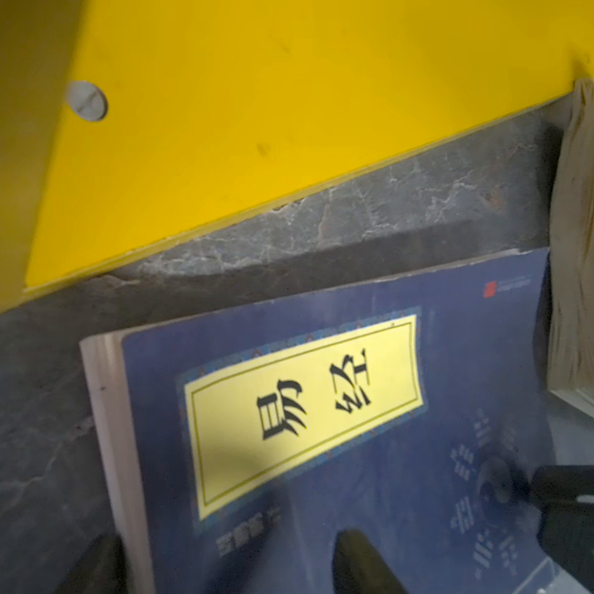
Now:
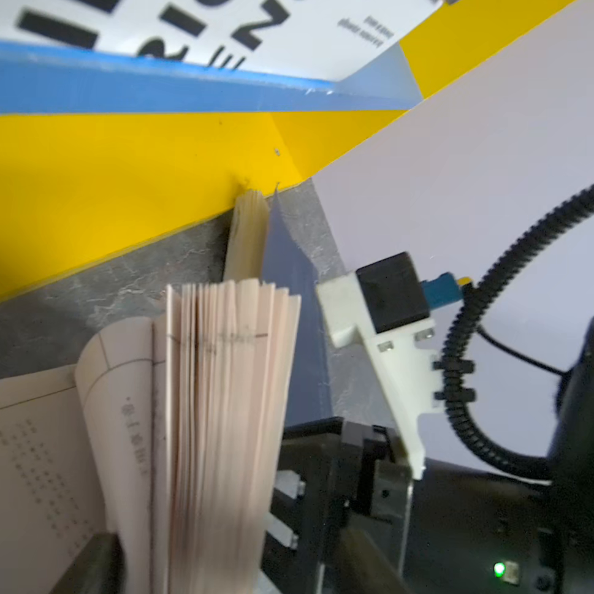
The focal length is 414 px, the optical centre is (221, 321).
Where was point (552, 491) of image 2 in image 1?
moved
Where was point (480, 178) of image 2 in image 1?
out of view
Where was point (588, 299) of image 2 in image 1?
out of view
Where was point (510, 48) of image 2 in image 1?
out of view
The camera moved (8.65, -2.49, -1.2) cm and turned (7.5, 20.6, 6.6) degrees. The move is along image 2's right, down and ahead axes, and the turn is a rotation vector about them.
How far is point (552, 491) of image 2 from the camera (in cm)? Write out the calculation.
In image 1: it moved, so can't triangulate
Depth by eye ≈ 16.1 cm
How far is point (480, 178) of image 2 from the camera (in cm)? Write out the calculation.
In image 1: out of view, so can't triangulate
Depth by eye ≈ 44.2 cm
